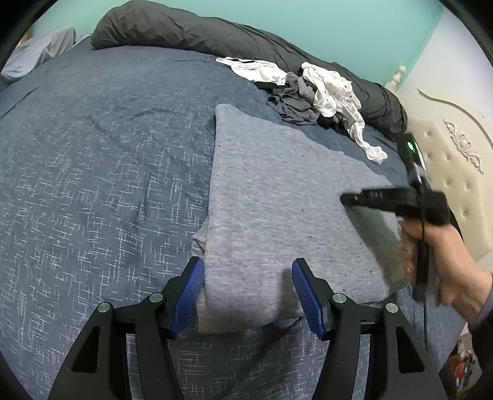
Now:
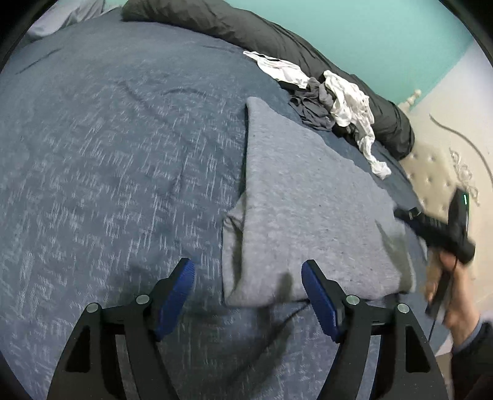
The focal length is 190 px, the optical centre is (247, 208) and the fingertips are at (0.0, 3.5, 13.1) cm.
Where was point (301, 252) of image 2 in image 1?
[275, 270]
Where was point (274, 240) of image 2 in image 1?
[240, 261]
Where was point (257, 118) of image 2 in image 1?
[223, 126]
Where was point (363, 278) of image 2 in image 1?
[360, 283]
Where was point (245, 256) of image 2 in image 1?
[207, 281]
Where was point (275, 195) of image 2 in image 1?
[243, 208]
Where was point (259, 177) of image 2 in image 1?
[222, 191]
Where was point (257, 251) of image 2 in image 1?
[220, 275]
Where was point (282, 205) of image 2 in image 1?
[252, 218]
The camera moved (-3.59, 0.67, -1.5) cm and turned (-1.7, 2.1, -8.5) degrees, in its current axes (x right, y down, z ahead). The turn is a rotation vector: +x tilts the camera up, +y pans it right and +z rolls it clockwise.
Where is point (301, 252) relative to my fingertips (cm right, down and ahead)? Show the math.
In image 1: (275, 270)
Lens distortion: small
Corrected for the turn = (275, 270) rotated by (1.7, -2.1, 8.5) degrees = (259, 267)
Parallax in x = 259 - 301 = -42 px
Pixels from centre = 259 - 247 = 12 px
Depth = (focal length * move right - pixels from centre * move ahead) / parallax = (190 * (-3.59) - 12 * (-1.5)) / (-42) = (-682.1 - (-18)) / (-42) = -664.1 / (-42) = 15.8 cm
Right of the camera: about 4.7 cm
Down from the camera: about 3.8 cm
From the fingertips = (right, down, depth) - fingertips = (4.7, 3.8, 15.8) - (0.0, 3.5, 13.1) = (4.7, 0.3, 2.7) cm
Between the fingers? no
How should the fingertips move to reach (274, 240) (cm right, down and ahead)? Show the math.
In image 1: (240, 261)
Lens distortion: small
Corrected for the turn = (240, 261) rotated by (1.7, -2.1, 8.5) degrees = (226, 253)
Parallax in x = 226 - 274 = -48 px
Pixels from centre = 226 - 247 = -21 px
Depth = (focal length * move right - pixels from centre * move ahead) / parallax = (190 * (-3.59) - (-21) * (-1.5)) / (-48) = (-682.1 - 31.5) / (-48) = -713.6 / (-48) = 14.9 cm
Right of the camera = (x - centre x) * depth / focal length = (274 - 247) * 14.9 / 190 = 2.1 cm
Down from the camera = (y - centre y) * depth / focal length = (240 - 208) * 14.9 / 190 = 2.5 cm
From the fingertips = (right, down, depth) - fingertips = (2.1, 2.5, 14.9) - (0.0, 3.5, 13.1) = (2.1, -1.0, 1.8) cm
Between the fingers? no
